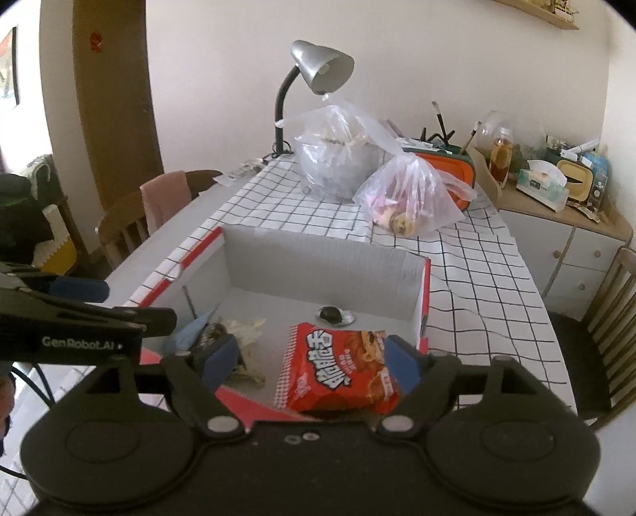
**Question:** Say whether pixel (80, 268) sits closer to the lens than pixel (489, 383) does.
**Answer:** no

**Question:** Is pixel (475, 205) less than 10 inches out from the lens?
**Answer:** no

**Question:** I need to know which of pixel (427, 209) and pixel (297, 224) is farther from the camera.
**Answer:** pixel (297, 224)

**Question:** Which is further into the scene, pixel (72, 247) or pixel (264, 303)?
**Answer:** pixel (72, 247)

